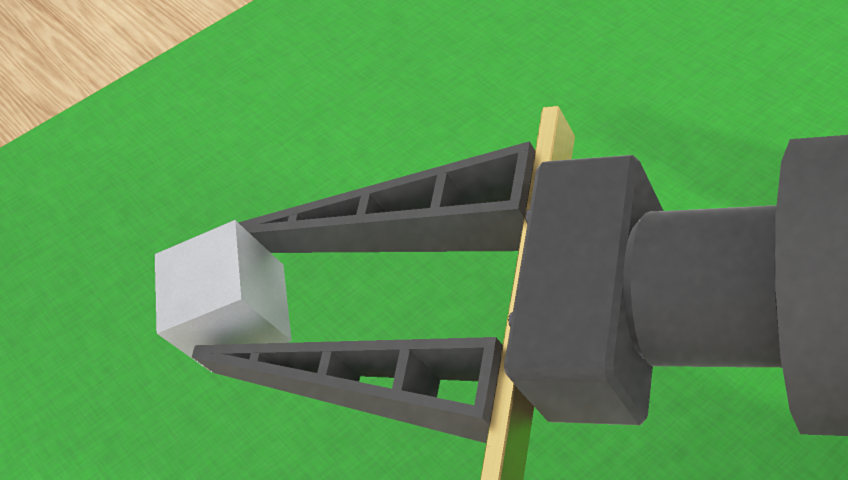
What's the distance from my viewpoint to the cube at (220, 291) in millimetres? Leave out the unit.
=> 371
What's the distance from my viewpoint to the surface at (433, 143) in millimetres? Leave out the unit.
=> 702
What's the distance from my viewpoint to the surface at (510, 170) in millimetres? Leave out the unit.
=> 360
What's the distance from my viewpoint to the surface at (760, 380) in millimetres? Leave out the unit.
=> 557
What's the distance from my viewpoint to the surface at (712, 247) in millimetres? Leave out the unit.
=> 297
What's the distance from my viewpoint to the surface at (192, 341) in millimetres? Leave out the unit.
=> 381
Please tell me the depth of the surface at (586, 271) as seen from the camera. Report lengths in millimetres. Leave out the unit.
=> 312
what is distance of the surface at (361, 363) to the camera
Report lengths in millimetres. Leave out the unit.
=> 353
